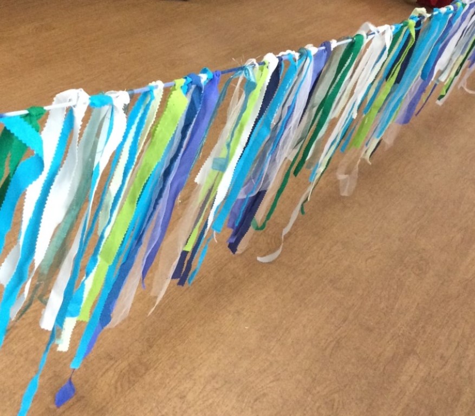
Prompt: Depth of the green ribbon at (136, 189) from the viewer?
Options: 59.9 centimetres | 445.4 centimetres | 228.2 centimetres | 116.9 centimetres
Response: 116.9 centimetres

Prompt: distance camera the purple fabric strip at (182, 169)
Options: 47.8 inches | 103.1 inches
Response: 47.8 inches

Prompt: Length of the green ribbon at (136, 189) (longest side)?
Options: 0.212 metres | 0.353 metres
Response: 0.353 metres

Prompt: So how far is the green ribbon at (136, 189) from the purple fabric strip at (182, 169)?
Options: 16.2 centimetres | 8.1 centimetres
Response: 8.1 centimetres

